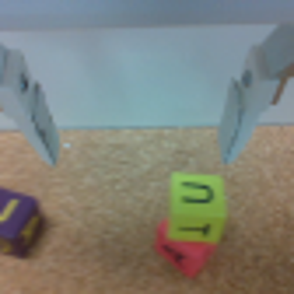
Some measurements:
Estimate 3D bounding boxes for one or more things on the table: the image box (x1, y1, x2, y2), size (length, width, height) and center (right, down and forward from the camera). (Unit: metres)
1. red letter cube: [154, 220, 217, 276], [0.043, 0.017, 0.036], [0.025, 0.078, 0.271] m

